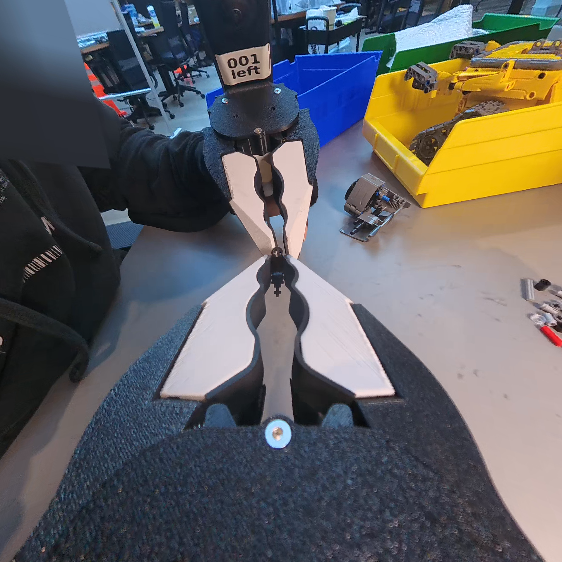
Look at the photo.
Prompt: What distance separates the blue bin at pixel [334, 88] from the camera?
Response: I'd say 39.2 centimeters.

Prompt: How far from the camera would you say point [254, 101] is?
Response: 19.2 centimeters, roughly.

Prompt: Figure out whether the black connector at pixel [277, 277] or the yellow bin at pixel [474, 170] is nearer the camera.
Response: The black connector is nearer.

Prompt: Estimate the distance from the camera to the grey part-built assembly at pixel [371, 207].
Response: It's 30.3 centimeters away.

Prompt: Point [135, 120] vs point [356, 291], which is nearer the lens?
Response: Point [356, 291], I think.

